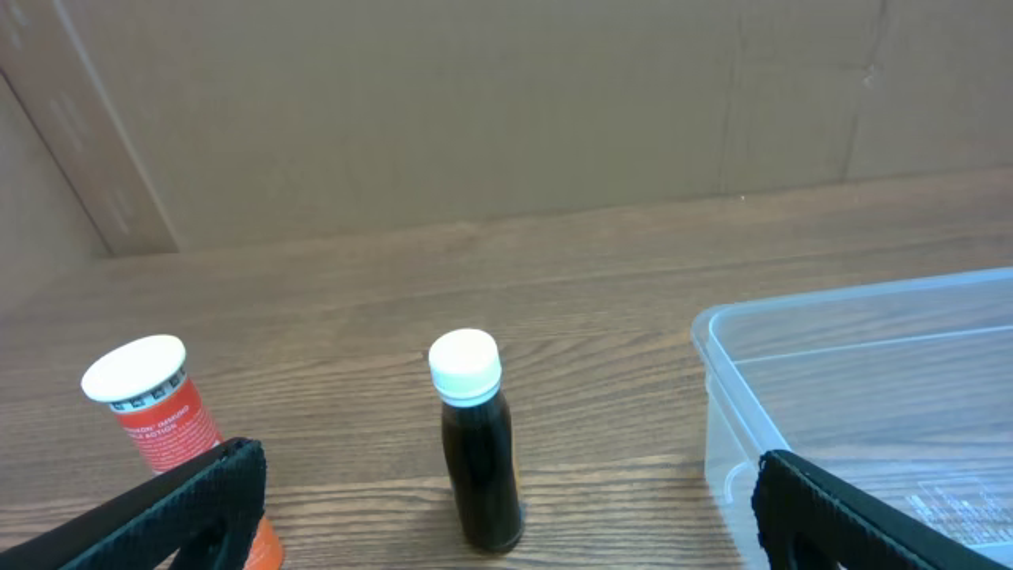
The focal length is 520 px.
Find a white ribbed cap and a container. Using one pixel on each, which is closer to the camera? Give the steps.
White ribbed cap: at (466, 369), depth ≈ 20.8 cm
Container: at (860, 372), depth ≈ 27.3 cm
Depths: 20.8 < 27.3
Answer: white ribbed cap
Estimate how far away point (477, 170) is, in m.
0.588
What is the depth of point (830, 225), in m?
0.513
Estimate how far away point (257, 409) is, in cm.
36.8
